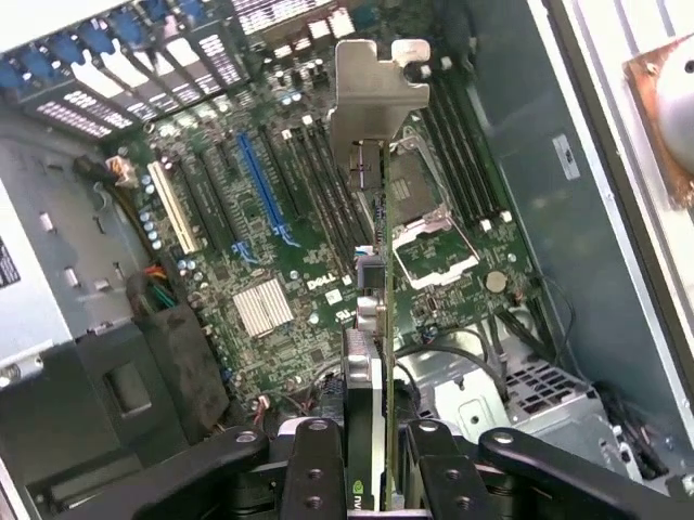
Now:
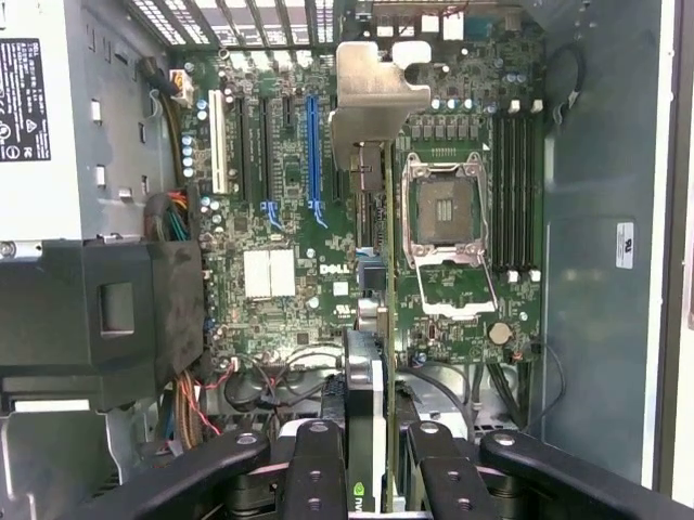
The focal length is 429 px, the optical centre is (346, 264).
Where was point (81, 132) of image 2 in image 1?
[40, 245]
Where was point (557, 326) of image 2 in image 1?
[547, 255]
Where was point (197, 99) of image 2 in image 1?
[140, 176]
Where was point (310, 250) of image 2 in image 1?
[293, 272]
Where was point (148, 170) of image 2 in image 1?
[117, 256]
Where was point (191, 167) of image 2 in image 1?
[157, 239]
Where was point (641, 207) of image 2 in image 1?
[564, 117]
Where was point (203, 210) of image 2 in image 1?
[182, 273]
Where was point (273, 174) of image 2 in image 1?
[233, 217]
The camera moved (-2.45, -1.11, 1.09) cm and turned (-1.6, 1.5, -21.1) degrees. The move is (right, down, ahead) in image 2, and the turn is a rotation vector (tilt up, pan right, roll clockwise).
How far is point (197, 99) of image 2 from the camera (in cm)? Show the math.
Same point in image 1: (140, 176)
Lens distortion: small
Without the rotation = (140, 176) rotated by (1.6, -1.5, 21.1) degrees = (173, 91)
Parallax in x = 173 - 197 = -24 px
Pixels from centre = 173 - 346 = -173 px
Depth = (focal length * move right - pixels from centre * move ahead) / parallax = (429 * (-2.45) - (-173) * 1.09) / (-24) = (-1051.05 - (-188.57)) / (-24) = -862.48 / (-24) = 35.9 cm
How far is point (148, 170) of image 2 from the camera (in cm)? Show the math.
Same point in image 1: (117, 256)
Lens distortion: small
Without the rotation = (117, 256) rotated by (1.6, -1.5, 21.1) degrees = (123, 159)
Parallax in x = 123 - 148 = -25 px
Pixels from centre = 123 - 346 = -223 px
Depth = (focal length * move right - pixels from centre * move ahead) / parallax = (429 * (-2.45) - (-223) * 1.09) / (-25) = (-1051.05 - (-243.07)) / (-25) = -807.98 / (-25) = 32.3 cm
